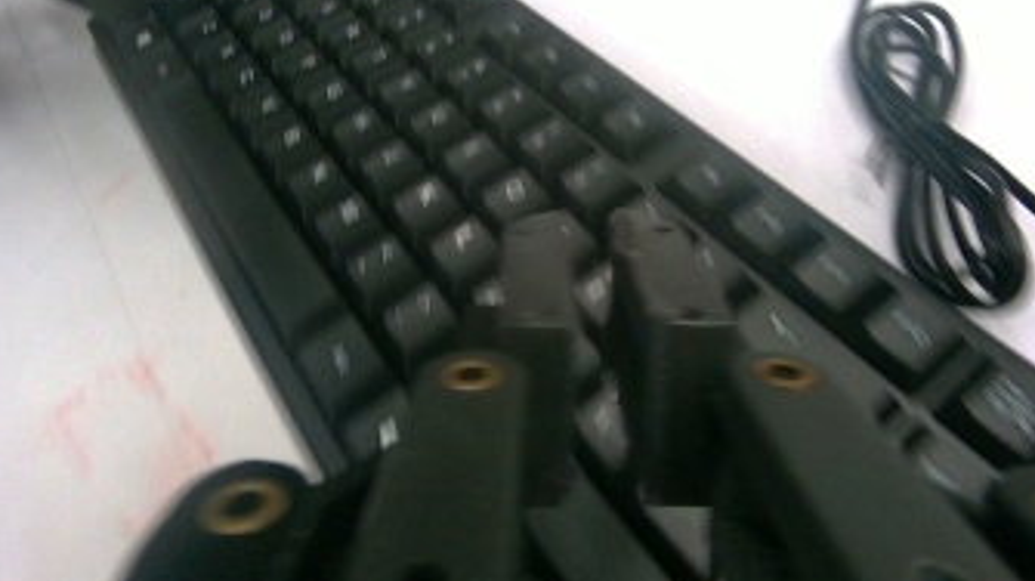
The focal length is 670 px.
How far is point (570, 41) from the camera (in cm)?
21.3
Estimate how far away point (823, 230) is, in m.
0.158
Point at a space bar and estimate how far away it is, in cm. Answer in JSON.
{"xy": [288, 282], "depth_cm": 16.8}
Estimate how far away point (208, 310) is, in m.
0.188
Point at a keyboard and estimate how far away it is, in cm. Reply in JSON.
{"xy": [375, 115], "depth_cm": 20.0}
